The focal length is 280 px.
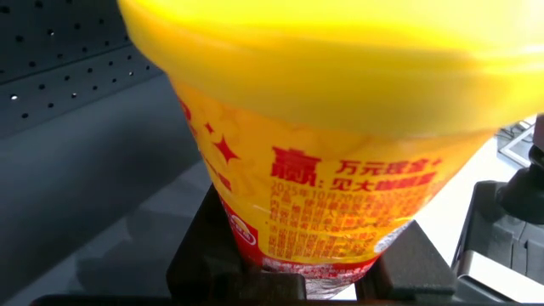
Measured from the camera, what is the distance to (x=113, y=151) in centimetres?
29.3

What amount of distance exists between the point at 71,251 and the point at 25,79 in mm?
168

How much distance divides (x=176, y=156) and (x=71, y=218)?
111mm

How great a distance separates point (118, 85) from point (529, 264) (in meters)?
0.606

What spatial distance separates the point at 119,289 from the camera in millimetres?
213

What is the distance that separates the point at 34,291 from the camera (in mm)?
199

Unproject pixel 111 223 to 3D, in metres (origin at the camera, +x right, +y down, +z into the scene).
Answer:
(-0.143, 0.060, 0.244)

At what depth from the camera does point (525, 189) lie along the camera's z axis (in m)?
0.422

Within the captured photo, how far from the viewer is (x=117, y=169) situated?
28.0 centimetres

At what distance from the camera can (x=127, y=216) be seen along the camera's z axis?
252 mm

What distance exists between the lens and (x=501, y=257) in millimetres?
401

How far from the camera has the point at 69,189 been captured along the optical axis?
0.254m

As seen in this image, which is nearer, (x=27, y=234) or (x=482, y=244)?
(x=27, y=234)

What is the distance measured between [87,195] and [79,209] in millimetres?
15

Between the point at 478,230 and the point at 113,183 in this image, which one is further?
the point at 478,230

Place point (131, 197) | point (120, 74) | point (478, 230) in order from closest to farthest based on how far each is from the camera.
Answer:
point (131, 197) → point (120, 74) → point (478, 230)

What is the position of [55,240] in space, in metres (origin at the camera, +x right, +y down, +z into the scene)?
(-0.177, 0.068, 0.224)

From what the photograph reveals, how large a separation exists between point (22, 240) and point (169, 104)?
205 mm

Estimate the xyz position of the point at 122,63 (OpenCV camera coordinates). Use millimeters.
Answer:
(-180, -111, 331)

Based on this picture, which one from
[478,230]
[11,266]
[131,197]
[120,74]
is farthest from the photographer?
[478,230]

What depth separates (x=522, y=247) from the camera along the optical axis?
1.364 feet

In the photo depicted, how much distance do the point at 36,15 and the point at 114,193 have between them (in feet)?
0.546

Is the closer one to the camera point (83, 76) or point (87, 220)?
point (87, 220)
